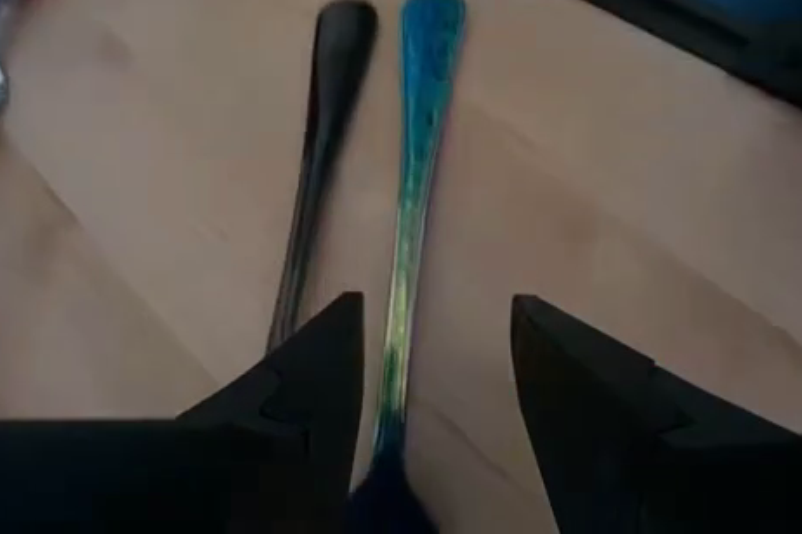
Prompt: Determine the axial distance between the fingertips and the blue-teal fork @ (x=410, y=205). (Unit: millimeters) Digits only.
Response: 38

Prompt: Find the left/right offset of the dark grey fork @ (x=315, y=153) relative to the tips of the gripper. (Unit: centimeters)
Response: left by 3.3

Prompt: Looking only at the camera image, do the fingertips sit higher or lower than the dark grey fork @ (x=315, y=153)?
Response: Lower.

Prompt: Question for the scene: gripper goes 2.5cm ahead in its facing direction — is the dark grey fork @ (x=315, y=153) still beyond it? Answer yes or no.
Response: Yes.

